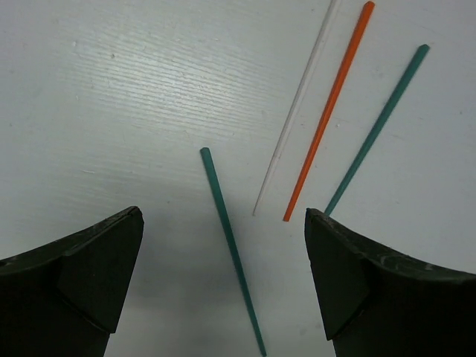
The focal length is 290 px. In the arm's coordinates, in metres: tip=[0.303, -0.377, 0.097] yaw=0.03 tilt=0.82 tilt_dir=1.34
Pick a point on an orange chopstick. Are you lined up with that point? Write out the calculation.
Orange chopstick: at (366, 14)
Going straight down, the gripper lands at: (199, 193)
Gap right in the image ≈ 0.134 m
Gap up in the image ≈ 0.142 m
Image right, in the arm's axes = (cos(yaw), sin(yaw)) = (cos(0.03), sin(0.03)) = (1.000, 0.030)
Image up, in the arm's axes = (-sin(yaw), cos(yaw)) = (-0.030, 1.000)
Move = gap right × image right + gap up × image up = 0.134 × (1.000, 0.030) + 0.142 × (-0.030, 1.000) = (0.130, 0.146) m
Goal = tip + move = (0.303, -0.377) + (0.130, 0.146) = (0.433, -0.231) m
Length of the move = √(0.130² + 0.146²) = 0.195 m
Lined up (within 0.02 m)? 0.195 ≥ 0.02, so no
